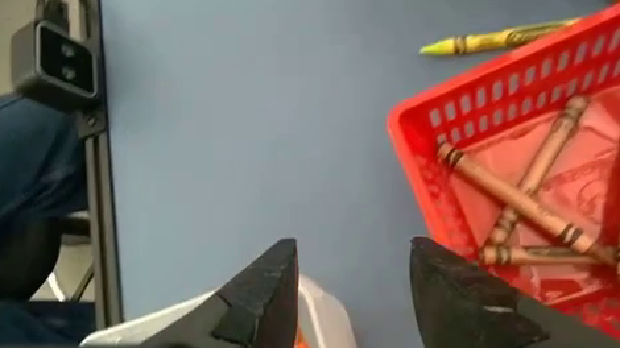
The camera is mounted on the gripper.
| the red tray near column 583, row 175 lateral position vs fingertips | 11.5cm to the right |
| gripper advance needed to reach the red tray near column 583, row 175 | 9.5cm |
